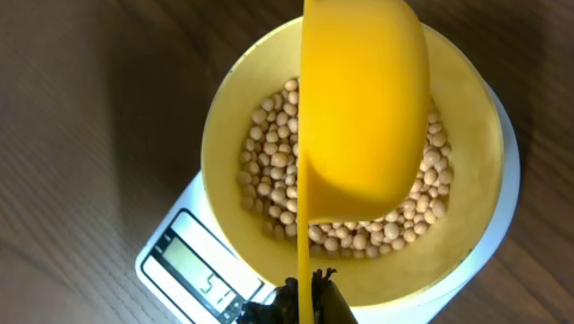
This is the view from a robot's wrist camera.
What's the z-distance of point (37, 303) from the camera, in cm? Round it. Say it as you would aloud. Twenty-eight centimetres
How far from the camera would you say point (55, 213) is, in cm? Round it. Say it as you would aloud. Twenty-eight centimetres
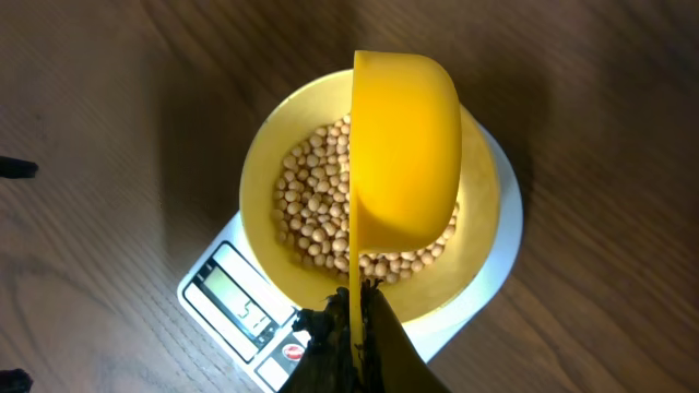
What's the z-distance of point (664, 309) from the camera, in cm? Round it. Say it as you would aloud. Twenty-two centimetres
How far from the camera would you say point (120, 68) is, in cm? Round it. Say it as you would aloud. Twenty-seven centimetres
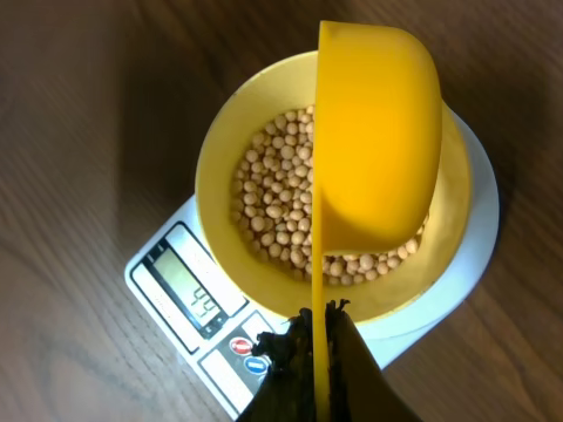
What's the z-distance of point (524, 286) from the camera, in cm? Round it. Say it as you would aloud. Twenty-two centimetres
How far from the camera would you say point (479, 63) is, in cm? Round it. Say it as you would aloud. Twenty-two centimetres
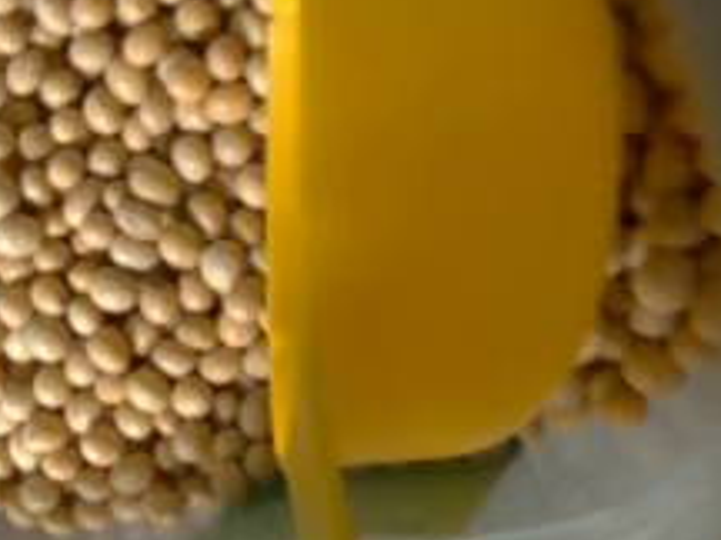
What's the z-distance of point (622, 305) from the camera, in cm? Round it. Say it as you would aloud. Thirteen centimetres
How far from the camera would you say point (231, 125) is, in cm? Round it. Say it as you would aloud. Fifteen centimetres
